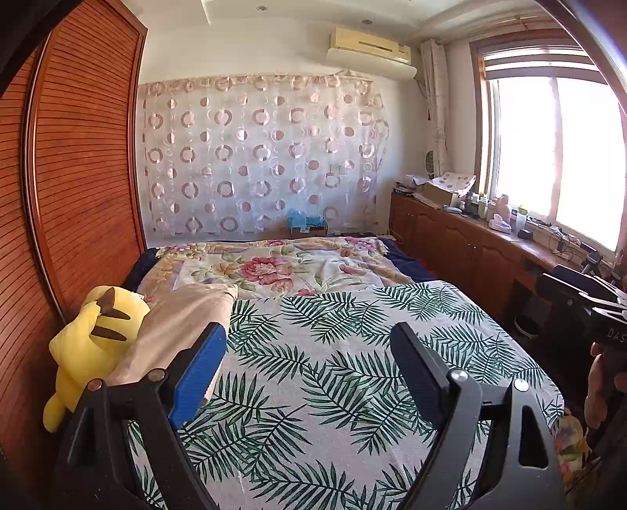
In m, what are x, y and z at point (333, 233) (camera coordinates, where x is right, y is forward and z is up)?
(0.233, 2.152, 0.273)

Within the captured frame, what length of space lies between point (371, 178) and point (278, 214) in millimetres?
898

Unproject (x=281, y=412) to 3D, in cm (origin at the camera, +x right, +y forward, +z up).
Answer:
(-3.1, 25.4, -17.8)

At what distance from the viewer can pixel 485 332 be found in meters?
0.365

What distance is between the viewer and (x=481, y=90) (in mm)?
1173

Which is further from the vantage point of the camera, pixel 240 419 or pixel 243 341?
pixel 243 341

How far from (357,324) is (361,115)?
2.001 m

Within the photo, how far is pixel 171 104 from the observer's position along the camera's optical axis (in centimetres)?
143.8

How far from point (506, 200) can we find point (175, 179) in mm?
2492

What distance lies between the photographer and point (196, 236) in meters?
1.951

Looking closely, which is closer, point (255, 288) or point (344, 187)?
point (255, 288)

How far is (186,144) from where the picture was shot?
1615mm

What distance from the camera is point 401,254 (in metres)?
1.353

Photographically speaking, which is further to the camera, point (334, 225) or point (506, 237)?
point (334, 225)

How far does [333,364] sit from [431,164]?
2.298 metres

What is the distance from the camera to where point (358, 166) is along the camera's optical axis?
1.978m

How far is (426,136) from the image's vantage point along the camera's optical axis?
1.969m

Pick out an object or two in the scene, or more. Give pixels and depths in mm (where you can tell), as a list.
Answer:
- floral quilt (274, 267): 1156 mm
- palm-leaf cloth (333, 353): 348 mm
- slatted wardrobe (78, 177)
- wooden cabinet (470, 243): 1322 mm
- beige garment (180, 330): 343 mm
- yellow plush toy (90, 337)
